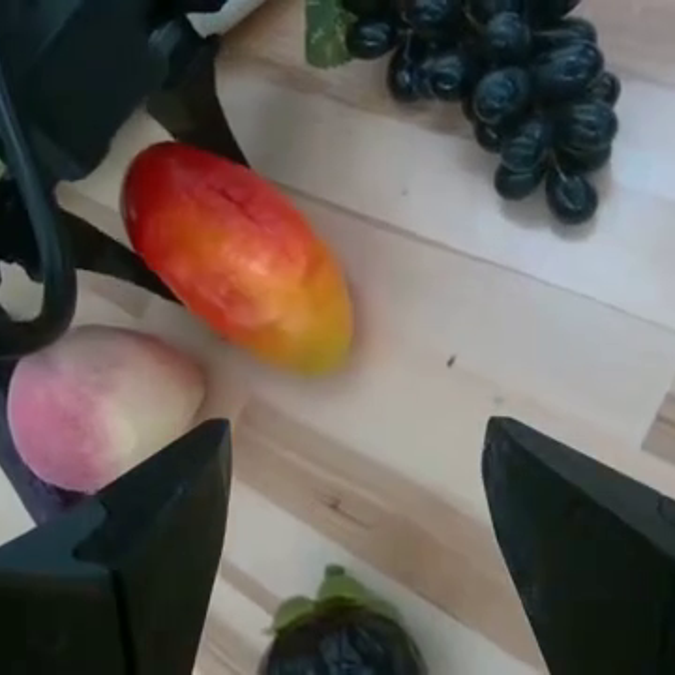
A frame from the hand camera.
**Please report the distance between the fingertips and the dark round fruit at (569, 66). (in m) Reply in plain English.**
Around 0.163 m to the dark round fruit at (569, 66).

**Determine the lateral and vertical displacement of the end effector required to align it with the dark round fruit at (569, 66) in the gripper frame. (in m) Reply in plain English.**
Aligning the claw with the dark round fruit at (569, 66) in the end effector's frame takes 0.077 m right and 0.070 m up.

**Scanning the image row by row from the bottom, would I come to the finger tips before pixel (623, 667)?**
No.

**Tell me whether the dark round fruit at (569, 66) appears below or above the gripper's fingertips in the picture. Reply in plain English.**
In the picture, the dark round fruit at (569, 66) is above the gripper's fingertips.

